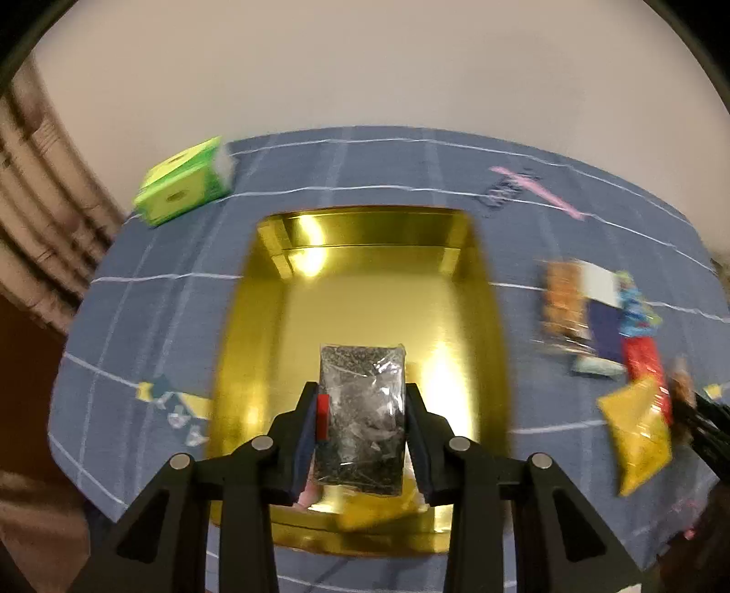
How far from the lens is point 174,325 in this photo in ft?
0.752

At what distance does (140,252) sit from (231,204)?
0.151 m

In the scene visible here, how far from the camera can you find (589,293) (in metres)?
0.196

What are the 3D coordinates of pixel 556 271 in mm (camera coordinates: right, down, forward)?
(175, -39, 204)

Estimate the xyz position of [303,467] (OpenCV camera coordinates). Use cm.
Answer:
(-1.8, 4.8, 7.8)

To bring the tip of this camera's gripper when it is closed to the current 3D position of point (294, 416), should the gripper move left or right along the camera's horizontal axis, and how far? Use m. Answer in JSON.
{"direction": "left", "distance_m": 0.023}

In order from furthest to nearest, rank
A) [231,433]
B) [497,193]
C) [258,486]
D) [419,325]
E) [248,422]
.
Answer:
[497,193], [419,325], [248,422], [231,433], [258,486]

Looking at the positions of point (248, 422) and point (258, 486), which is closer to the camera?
point (258, 486)

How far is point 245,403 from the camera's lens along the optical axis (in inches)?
7.17

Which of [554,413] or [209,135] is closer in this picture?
[554,413]

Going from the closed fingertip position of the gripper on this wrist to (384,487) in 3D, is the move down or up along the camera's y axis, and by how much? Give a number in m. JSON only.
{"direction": "down", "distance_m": 0.033}

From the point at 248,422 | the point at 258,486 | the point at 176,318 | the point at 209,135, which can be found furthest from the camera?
the point at 209,135

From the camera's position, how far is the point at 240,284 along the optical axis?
0.611 feet

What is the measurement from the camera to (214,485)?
63 millimetres

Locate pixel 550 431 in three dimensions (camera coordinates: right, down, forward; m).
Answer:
(0.144, 0.088, 0.163)

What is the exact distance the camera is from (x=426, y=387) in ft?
0.620

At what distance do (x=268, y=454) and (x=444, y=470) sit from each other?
0.051 m

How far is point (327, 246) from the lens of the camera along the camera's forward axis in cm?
25.2

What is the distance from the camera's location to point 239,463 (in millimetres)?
66

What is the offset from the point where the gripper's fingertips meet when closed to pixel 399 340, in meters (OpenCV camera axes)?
(0.029, -0.016, 0.077)

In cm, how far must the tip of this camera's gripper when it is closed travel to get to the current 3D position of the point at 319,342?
8.8

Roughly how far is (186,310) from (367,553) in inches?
9.86

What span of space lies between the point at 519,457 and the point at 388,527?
103 millimetres

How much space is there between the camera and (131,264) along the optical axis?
0.934ft

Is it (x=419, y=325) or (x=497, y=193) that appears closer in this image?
(x=419, y=325)

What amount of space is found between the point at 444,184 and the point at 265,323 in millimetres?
247

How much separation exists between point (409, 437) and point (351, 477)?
0.091ft
